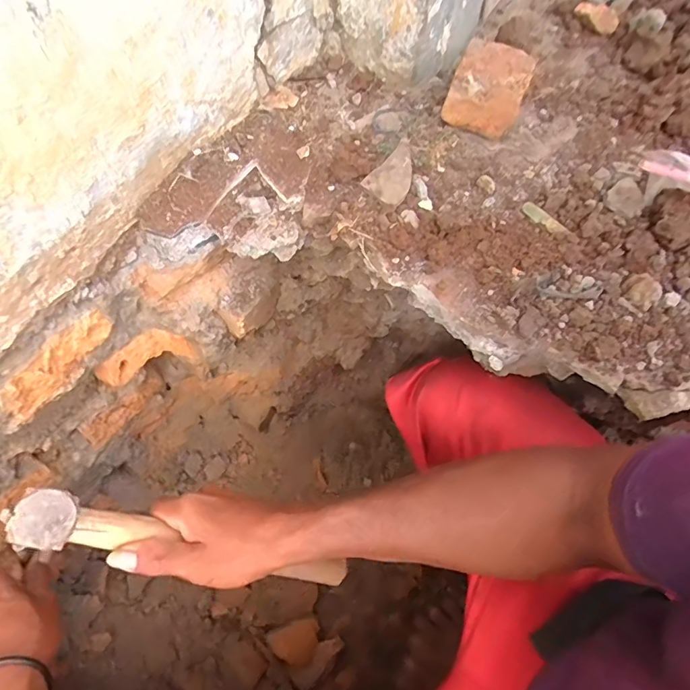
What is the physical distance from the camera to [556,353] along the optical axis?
37.9 cm

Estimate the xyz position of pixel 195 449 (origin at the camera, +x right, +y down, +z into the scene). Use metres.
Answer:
(-0.213, 0.148, 0.686)

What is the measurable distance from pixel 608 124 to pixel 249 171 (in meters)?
0.36

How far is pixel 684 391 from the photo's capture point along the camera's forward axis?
366 millimetres

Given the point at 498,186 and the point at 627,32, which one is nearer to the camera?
the point at 498,186

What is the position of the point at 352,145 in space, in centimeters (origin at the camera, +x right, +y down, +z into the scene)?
(0.7, -18.9, 45.6)

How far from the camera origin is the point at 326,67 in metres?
0.51

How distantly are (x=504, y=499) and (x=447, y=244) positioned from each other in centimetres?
20.8

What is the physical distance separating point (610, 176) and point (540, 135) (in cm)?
8.0

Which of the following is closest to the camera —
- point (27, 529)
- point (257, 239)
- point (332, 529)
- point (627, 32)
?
point (27, 529)

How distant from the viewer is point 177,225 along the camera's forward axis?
413 mm

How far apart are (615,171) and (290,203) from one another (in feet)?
0.97

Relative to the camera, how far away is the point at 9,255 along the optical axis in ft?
1.06

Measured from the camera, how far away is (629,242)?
0.40 meters

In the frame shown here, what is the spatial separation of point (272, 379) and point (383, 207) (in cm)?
31.6

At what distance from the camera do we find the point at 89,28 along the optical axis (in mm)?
292

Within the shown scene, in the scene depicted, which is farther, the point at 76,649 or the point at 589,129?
the point at 76,649

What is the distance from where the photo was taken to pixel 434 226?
413 millimetres

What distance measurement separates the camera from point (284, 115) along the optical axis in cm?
46.6

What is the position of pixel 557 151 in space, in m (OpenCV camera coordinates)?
(0.202, -0.184, 0.460)

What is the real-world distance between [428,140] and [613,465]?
327mm

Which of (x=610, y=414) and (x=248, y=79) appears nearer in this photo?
(x=248, y=79)

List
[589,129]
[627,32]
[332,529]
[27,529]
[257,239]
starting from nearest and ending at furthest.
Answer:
[27,529] → [332,529] → [257,239] → [589,129] → [627,32]
